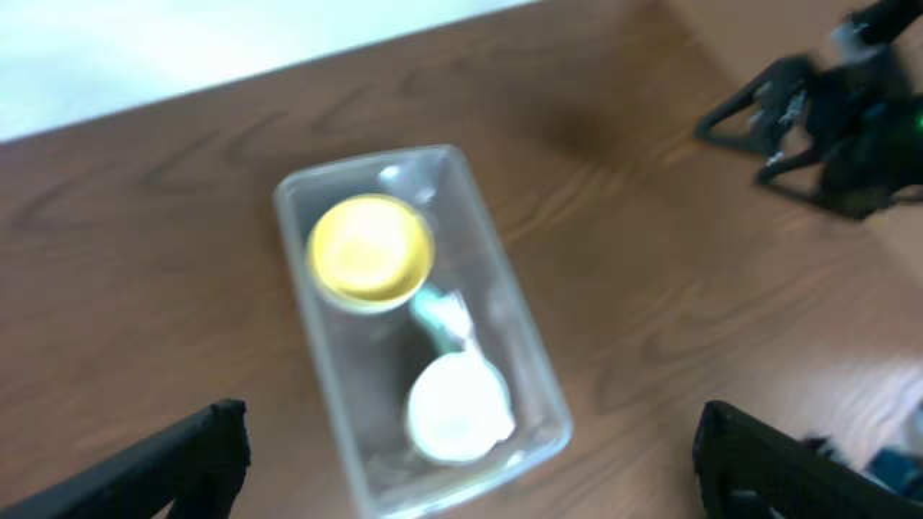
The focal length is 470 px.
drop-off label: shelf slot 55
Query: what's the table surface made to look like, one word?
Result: Wood
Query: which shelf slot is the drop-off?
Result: It's shelf slot 55.
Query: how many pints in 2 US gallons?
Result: 16 pints
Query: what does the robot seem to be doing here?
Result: Picking from or placing into a bin
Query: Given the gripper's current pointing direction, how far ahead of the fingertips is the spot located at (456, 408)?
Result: Around 208 mm forward.
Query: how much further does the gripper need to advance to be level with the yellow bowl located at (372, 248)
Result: Approx. 368 mm.
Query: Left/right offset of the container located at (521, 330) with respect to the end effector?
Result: About 55 mm to the right.
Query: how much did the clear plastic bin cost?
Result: Can't tell the price from the photo.
